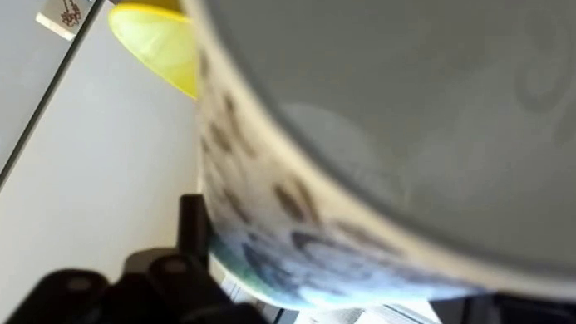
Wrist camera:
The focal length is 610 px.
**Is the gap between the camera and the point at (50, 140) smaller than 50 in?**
nope

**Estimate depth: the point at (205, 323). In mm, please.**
Approximately 95 mm.

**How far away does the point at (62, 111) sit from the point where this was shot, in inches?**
Around 66.6 in.

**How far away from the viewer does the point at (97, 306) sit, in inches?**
4.2 in.

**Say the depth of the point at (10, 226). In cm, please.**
Its depth is about 166.1 cm.

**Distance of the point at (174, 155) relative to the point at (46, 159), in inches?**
Estimated: 15.6 in.

